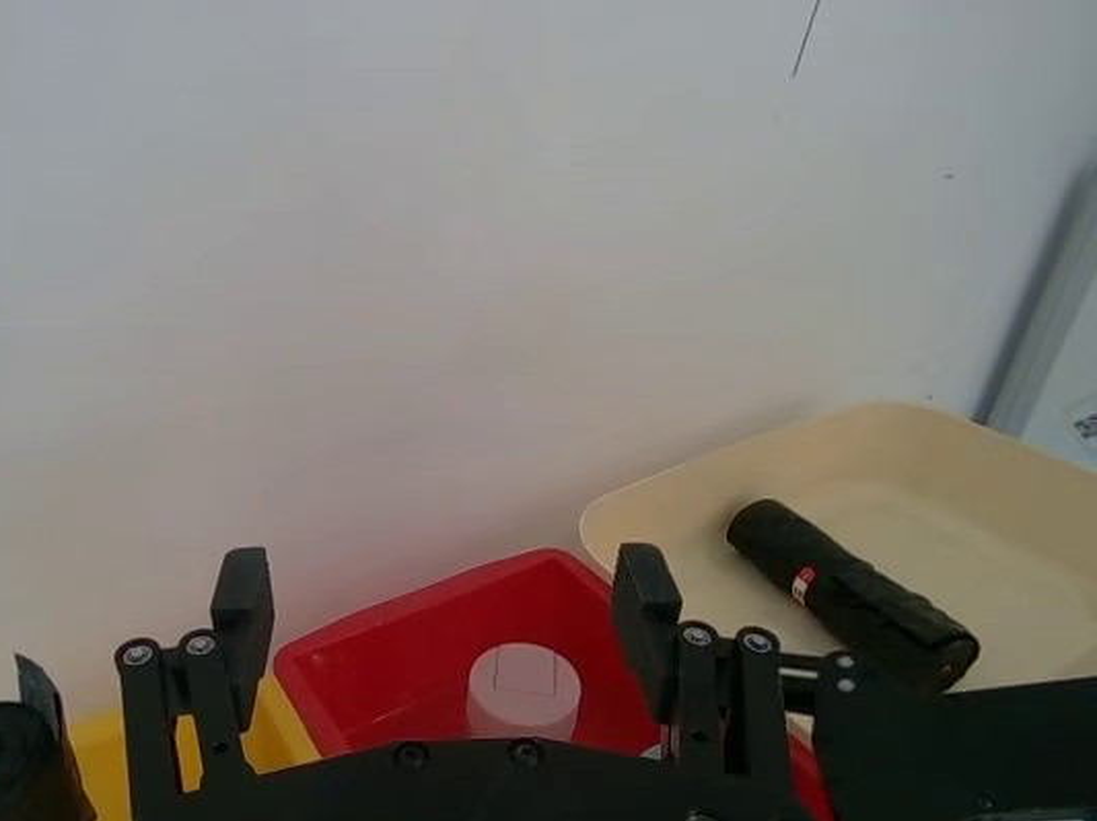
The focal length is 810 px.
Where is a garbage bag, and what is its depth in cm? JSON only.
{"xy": [851, 593], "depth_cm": 51.3}
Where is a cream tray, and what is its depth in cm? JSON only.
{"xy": [1015, 494], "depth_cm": 62.2}
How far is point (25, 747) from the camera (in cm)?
22.7
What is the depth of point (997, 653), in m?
0.534
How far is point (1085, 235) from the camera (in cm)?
72.2
